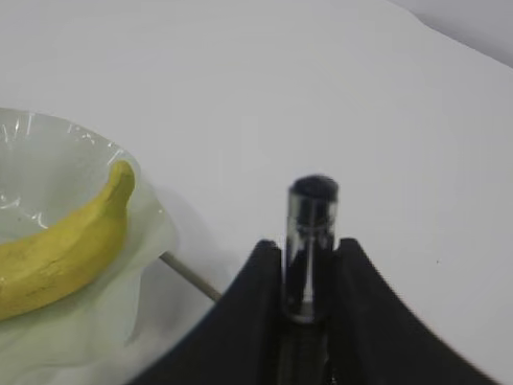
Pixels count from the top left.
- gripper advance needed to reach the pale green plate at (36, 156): 22.0 cm
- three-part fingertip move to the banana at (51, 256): left: 13.8 cm / down: 10.1 cm / forward: 14.0 cm
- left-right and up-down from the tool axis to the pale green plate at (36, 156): left: 17.7 cm / down: 7.8 cm
